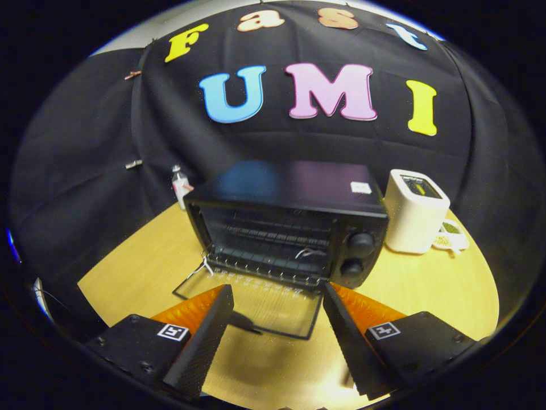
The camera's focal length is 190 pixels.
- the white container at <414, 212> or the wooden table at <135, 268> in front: The white container.
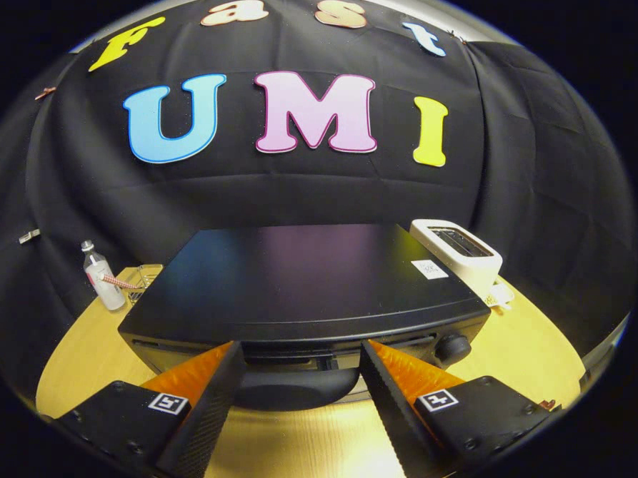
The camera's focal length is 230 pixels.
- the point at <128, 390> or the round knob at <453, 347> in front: The point at <128, 390>.
